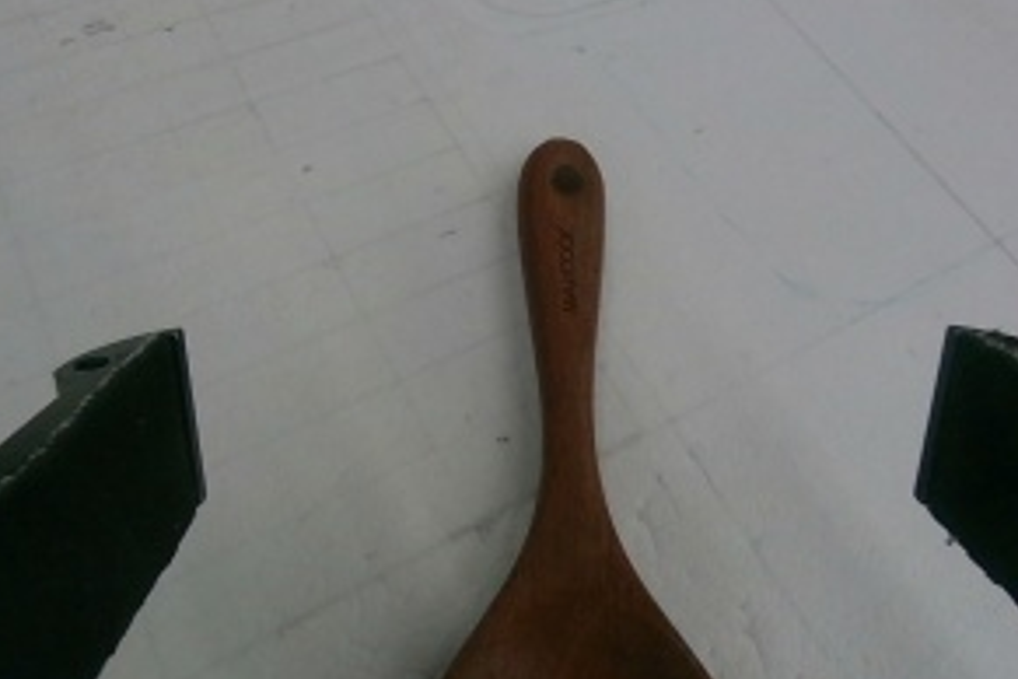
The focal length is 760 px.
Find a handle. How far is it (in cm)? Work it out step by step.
Position in the image: (561, 194)
Opposite edges: (529, 322), (596, 322)
Span in the image = 596 - 529 = 67 px
Actual span ~ 1.6 cm
Distance from the camera = focal length * actual span / span in the image = 760 * 1.6 / 67 = 18.1 cm
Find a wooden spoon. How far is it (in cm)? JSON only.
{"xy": [575, 670], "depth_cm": 15.1}
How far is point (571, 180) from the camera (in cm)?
20.3
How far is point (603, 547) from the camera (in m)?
0.161
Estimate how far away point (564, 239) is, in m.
0.193
